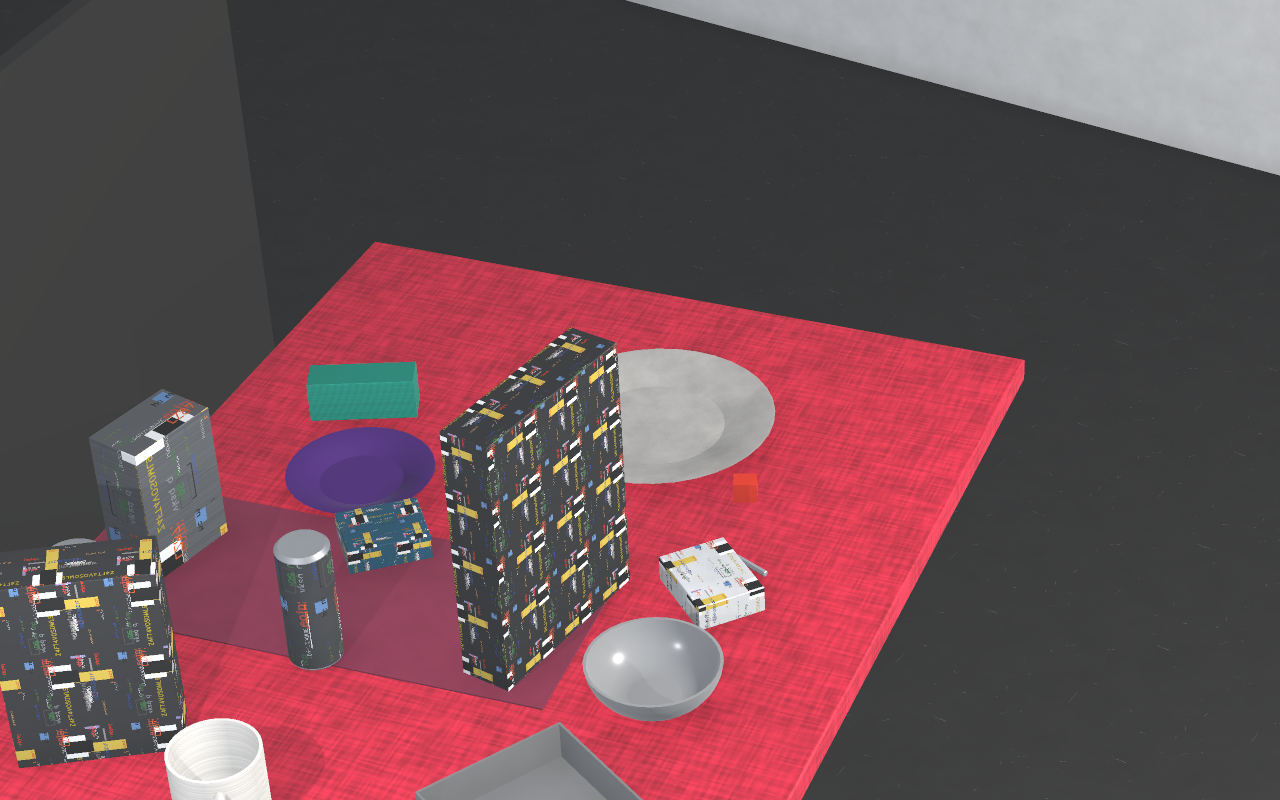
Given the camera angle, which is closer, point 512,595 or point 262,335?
point 512,595

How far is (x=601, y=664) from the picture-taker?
256.8 cm

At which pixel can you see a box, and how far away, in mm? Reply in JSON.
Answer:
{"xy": [712, 583], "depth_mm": 2653}

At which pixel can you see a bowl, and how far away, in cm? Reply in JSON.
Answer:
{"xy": [653, 667], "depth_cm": 258.8}

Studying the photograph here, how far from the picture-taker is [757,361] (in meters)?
3.026

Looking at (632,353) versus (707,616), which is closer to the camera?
(707,616)

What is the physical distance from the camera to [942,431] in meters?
2.899

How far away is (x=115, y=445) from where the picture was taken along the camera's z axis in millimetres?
2668

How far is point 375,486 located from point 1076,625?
1.352 metres

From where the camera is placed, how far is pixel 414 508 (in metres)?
2.774

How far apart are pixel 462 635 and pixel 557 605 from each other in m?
0.097

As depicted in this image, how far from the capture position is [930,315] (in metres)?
4.532

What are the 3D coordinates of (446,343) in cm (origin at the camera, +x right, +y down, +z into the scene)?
(-21.8, -6.4, 308.4)

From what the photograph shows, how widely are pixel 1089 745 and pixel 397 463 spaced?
120.2 cm

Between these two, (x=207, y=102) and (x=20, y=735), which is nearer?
(x=20, y=735)

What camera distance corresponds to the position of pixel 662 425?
292.4 cm

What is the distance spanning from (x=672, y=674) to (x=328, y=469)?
0.502 meters

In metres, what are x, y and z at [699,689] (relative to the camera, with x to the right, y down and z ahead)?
(0.055, 0.269, 2.553)

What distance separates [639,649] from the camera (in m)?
2.592
